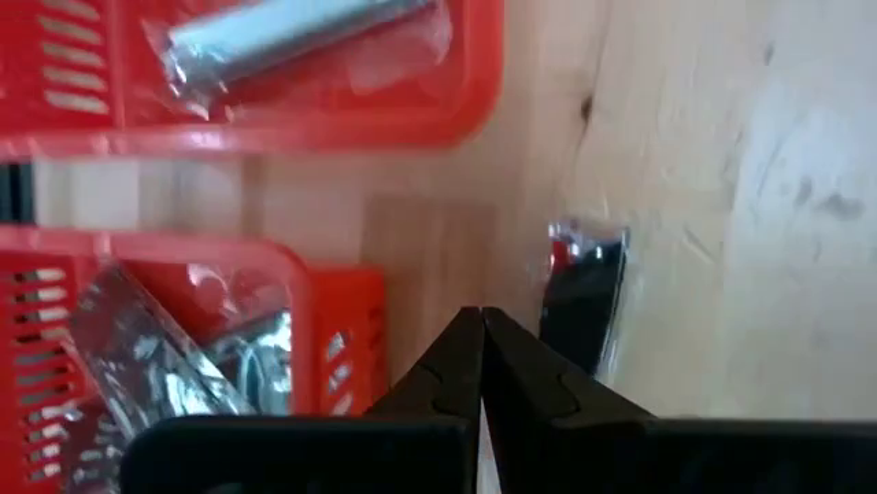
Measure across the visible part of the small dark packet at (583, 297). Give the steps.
Real span ≈ 1.8 cm
Endpoints: (544, 293), (619, 301)
Span in the image = √((619 - 544)² + (301 - 293)²) = 75 px
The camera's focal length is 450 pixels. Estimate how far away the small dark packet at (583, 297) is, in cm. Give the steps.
Distance = focal length · real span / span in the image = 450 · 1.8 / 75 = 10.8 cm
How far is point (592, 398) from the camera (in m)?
0.06
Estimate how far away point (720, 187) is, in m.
0.10
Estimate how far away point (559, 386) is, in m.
0.07
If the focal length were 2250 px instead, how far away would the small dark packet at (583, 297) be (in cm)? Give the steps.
Distance = focal length · real span / span in the image = 2250 · 1.8 / 75 = 54.0 cm
